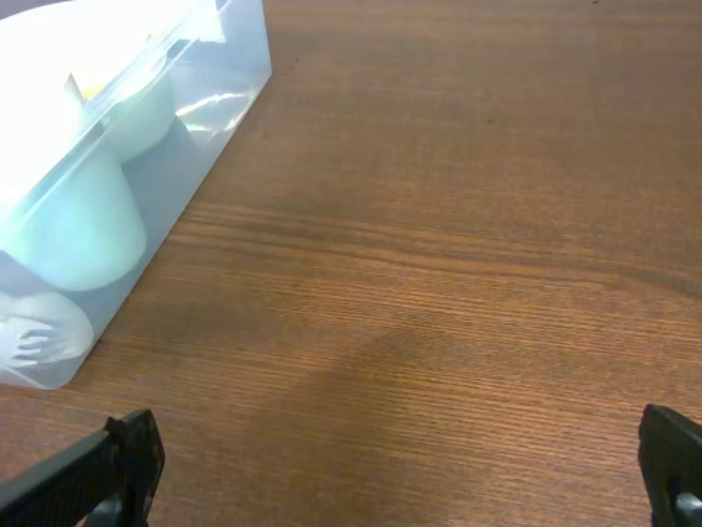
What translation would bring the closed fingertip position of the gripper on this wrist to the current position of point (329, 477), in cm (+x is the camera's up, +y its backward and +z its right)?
(-5.7, -10.8, -1.6)

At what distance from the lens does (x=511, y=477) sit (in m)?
0.194

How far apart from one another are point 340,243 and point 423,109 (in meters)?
0.148

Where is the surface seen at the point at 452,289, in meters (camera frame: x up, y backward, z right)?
(-0.014, -0.256, 0.056)

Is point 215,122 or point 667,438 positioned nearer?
point 667,438

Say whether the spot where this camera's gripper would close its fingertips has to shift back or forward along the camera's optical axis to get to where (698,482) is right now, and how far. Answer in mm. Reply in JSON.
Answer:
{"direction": "back", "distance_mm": 22}

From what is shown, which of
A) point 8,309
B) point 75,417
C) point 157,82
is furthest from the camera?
point 157,82

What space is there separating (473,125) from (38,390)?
0.311 m

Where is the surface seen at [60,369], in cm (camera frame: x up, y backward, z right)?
(-5.1, -23.9, -13.9)

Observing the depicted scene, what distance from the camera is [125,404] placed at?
0.766 feet

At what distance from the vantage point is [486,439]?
20.4 centimetres

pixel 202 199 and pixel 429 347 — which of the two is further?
pixel 202 199

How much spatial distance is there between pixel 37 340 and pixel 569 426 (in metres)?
0.242

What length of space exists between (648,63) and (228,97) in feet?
1.133

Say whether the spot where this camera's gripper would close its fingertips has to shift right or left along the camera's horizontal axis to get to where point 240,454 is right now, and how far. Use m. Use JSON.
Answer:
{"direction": "left", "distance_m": 0.056}

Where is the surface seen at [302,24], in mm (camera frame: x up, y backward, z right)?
(237, -471, -48)

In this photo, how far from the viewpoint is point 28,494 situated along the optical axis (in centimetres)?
6.7

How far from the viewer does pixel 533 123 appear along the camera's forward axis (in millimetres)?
342

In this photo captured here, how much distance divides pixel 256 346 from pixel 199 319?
0.037 metres

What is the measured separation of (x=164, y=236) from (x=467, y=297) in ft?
0.609

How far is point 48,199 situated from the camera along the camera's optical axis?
0.206 m

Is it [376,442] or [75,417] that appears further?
[75,417]

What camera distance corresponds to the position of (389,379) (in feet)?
0.745

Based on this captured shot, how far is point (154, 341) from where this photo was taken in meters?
0.254

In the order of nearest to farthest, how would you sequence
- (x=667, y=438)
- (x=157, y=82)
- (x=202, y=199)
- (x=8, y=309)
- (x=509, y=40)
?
(x=667, y=438), (x=8, y=309), (x=157, y=82), (x=202, y=199), (x=509, y=40)

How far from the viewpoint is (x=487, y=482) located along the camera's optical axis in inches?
7.61

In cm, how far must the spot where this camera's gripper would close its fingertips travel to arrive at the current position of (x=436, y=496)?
11.9
